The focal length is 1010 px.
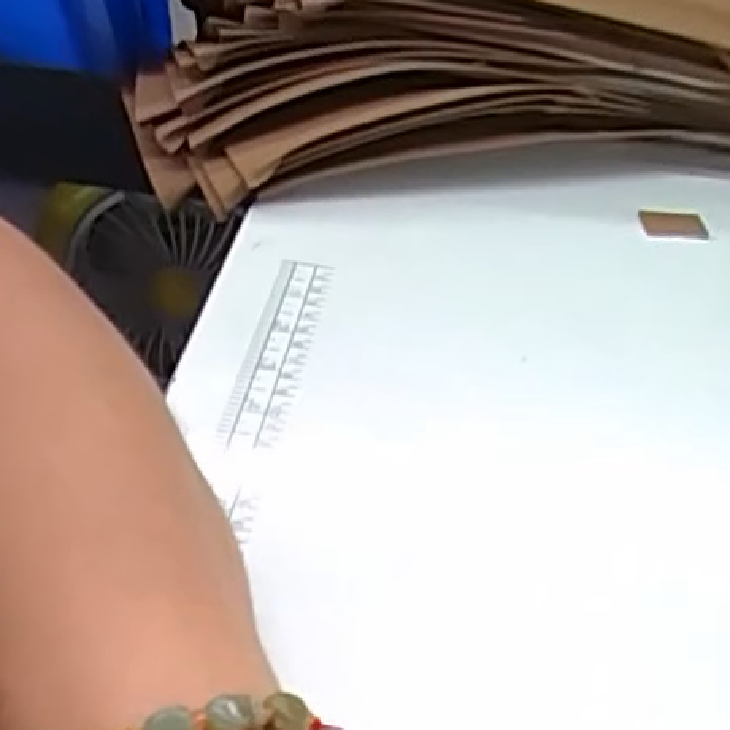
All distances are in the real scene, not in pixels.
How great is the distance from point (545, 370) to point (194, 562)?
0.950 feet

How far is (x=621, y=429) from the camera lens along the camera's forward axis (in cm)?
50.9

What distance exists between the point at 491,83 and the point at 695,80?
0.11 m

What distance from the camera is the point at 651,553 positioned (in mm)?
522

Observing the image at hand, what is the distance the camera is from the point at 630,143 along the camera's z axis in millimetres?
530

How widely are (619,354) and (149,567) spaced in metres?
0.31

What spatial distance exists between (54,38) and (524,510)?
36.0 cm

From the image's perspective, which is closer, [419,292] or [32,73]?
[419,292]

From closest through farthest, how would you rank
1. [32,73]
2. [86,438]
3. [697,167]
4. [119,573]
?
[119,573] → [86,438] → [697,167] → [32,73]

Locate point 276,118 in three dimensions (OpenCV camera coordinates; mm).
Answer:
(-40, -115, 496)

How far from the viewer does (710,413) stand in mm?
486

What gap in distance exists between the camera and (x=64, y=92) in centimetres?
60.8

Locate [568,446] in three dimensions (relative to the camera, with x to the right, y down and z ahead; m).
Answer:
(0.108, 0.043, 0.523)

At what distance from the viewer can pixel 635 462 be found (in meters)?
0.51

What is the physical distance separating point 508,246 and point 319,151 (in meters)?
0.10

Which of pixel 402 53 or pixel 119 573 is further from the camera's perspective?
pixel 402 53

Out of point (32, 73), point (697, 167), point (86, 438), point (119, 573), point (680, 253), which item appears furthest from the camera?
point (32, 73)

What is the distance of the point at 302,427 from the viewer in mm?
548

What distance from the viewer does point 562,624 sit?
54.7 cm

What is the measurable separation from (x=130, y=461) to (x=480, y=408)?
287 mm

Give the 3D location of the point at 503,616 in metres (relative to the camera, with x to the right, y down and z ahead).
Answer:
(0.079, 0.143, 0.558)

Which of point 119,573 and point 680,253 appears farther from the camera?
point 680,253

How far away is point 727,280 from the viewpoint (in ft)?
1.56
